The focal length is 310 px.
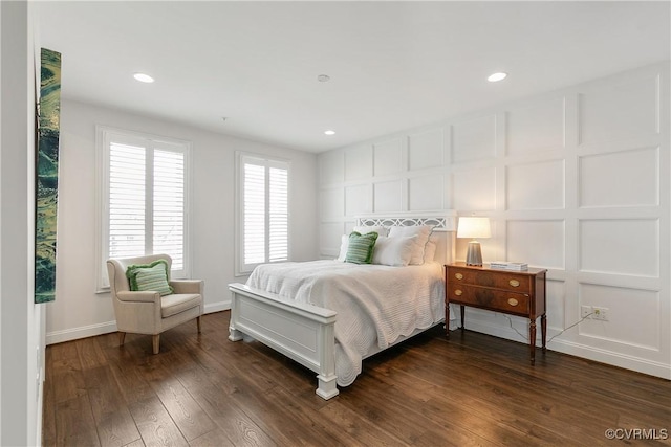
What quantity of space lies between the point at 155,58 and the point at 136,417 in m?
2.68

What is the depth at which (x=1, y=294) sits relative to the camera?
2.34ft

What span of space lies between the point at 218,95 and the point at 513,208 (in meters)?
3.40

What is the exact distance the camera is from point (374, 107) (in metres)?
3.60

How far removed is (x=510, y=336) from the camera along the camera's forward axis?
11.1 feet

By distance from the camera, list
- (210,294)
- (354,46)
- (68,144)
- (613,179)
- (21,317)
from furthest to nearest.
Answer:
1. (210,294)
2. (68,144)
3. (613,179)
4. (354,46)
5. (21,317)

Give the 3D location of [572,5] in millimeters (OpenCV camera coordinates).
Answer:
(1489, -1367, 1953)

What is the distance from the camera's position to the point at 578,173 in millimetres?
2988

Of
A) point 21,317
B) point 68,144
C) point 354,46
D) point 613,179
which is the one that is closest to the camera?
point 21,317

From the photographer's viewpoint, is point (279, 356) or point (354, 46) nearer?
point (354, 46)

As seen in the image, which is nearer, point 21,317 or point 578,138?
point 21,317

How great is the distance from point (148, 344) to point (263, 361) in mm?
1387

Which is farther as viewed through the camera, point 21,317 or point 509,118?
point 509,118

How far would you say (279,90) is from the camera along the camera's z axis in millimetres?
3150

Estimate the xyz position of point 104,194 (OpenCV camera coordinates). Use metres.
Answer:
(-2.66, -0.34, 3.58)

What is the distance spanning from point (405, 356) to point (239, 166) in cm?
350

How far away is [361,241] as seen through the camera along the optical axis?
3.79 metres

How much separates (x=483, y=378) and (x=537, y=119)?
103 inches

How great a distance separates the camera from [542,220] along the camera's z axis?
10.5ft

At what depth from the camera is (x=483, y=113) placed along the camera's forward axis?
3.63 meters

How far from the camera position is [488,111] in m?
3.60

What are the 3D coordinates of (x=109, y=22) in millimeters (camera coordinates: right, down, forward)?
(-1529, -1362, 2107)

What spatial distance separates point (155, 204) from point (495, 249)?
13.7ft
